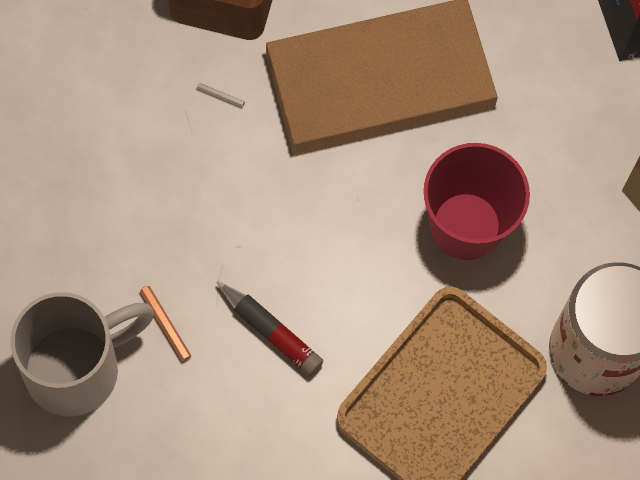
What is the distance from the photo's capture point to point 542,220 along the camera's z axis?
5.158ft

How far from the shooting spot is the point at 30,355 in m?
1.521

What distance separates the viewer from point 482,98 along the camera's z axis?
157.5cm

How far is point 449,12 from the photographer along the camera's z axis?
5.241 feet

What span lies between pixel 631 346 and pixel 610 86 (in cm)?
26.8

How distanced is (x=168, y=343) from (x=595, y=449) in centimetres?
33.1

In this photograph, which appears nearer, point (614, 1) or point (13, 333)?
point (13, 333)

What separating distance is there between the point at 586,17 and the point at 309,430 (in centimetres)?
40.7

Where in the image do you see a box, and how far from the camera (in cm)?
(380, 76), 157.9 cm

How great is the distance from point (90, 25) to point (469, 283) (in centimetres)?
36.6

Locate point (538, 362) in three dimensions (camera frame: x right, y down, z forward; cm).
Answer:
(16.5, 9.2, 152.3)

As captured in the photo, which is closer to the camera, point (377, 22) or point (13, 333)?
point (13, 333)

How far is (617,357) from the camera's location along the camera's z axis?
1.427 metres

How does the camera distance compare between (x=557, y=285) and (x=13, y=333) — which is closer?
(x=13, y=333)

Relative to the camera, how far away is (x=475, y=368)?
153.1 centimetres

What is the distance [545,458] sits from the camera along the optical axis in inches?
59.59

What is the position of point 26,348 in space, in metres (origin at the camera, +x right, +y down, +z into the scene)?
(-0.217, 0.080, 1.498)

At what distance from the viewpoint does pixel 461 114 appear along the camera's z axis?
159.2cm
